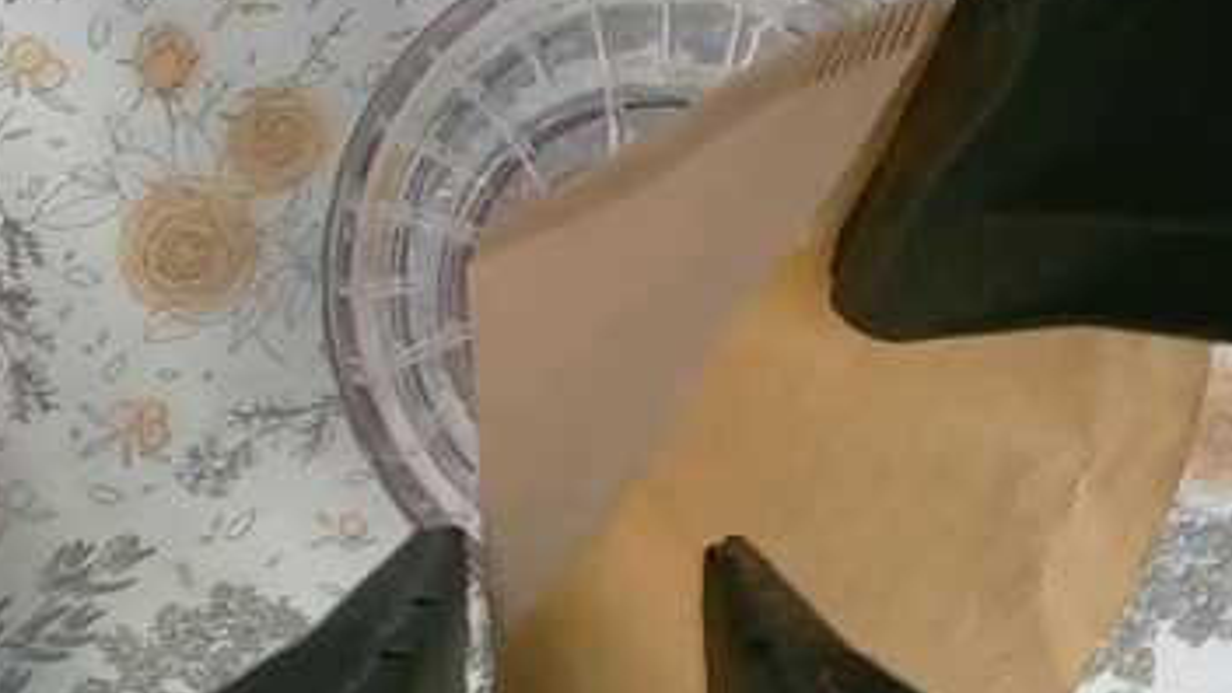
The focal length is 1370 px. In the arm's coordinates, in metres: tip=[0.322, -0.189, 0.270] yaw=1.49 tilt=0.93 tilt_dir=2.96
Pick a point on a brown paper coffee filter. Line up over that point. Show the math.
Brown paper coffee filter: pixel (960, 498)
Spot straight below the gripper: (579, 557)
Gap right in the picture ≈ 0.053 m
Gap up in the picture ≈ 0.006 m
Picture right, in the arm's axes = (cos(yaw), sin(yaw)) = (cos(1.49), sin(1.49)) = (0.081, 0.997)
Picture up, in the arm's axes = (-sin(yaw), cos(yaw)) = (-0.997, 0.081)
Move = gap right × picture right + gap up × picture up = 0.053 × (0.081, 0.997) + 0.006 × (-0.997, 0.081) = (-0.002, 0.053) m
Goal = tip + move = (0.322, -0.189) + (-0.002, 0.053) = (0.320, -0.136) m
Length of the move = √((-0.002)² + 0.053²) = 0.053 m
Lined up already (within 0.02 m)? 0.053 ≥ 0.02, so no
